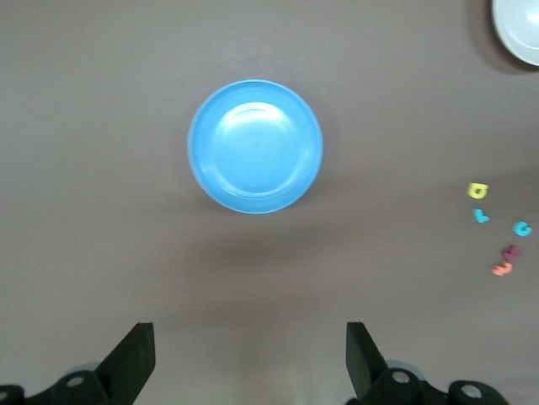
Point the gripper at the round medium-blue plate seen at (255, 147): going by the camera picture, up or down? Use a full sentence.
In my own camera frame, to point at the round medium-blue plate seen at (255, 147) I have to go up.
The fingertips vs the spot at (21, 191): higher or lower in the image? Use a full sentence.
The fingertips are lower in the image.
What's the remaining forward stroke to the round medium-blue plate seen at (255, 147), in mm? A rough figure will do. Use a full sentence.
Looking down the gripper's axis, the fingertips are behind the round medium-blue plate seen at (255, 147) by 351 mm.
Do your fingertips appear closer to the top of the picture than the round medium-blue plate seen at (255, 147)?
No.
